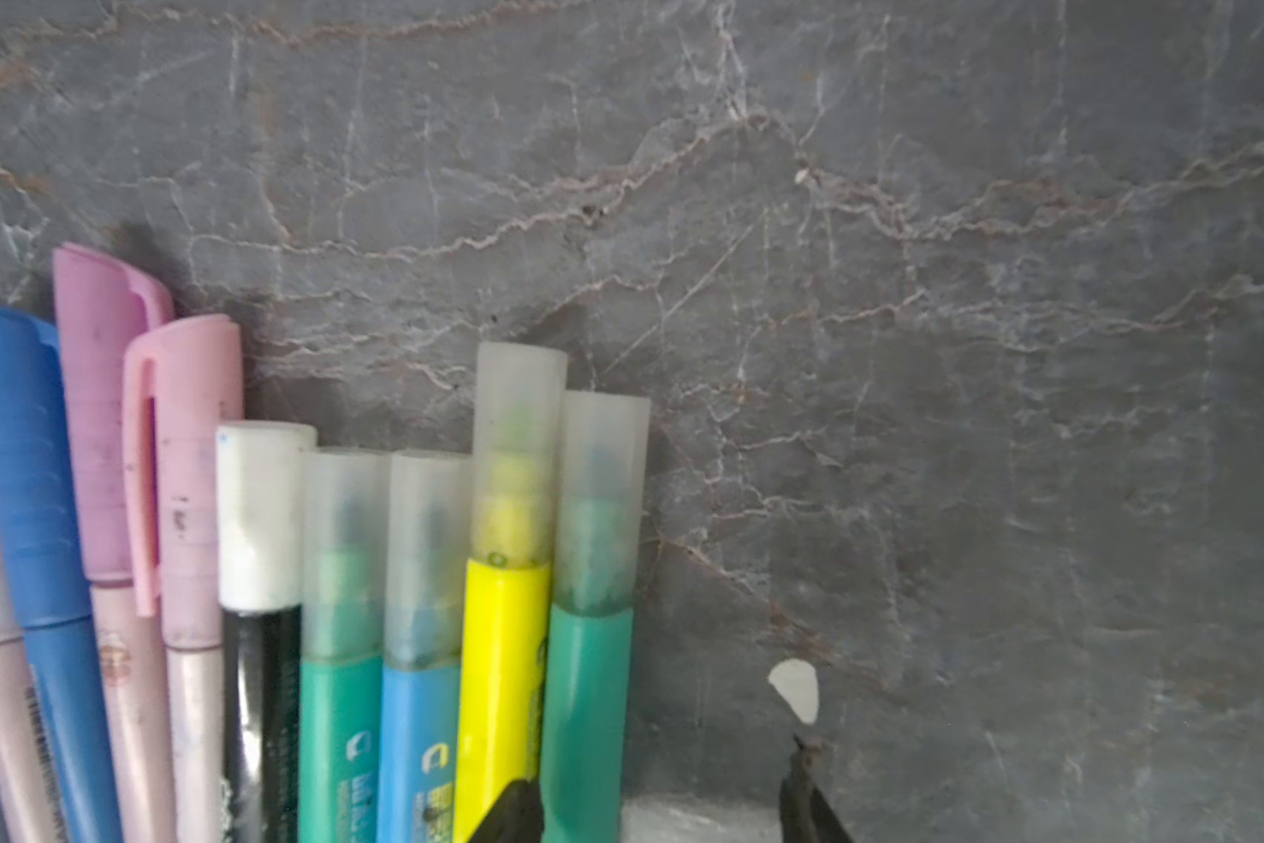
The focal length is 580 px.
In this picture, how far from the camera is the yellow highlighter? I need it in centimetres. No need to be exact. Don't use digits.
Answer:
Ten centimetres
How much is the distance from the frosted white pen cap @ <264, 451> to the green plastic marker @ <607, 423>? I need it in centimetres. No need to be exact. Don't use digits.
Answer:
Six centimetres
wondering how long the frosted white pen cap @ <264, 451> is
I need it in centimetres. No need to be exact. Don't use digits.
Answer:
Three centimetres
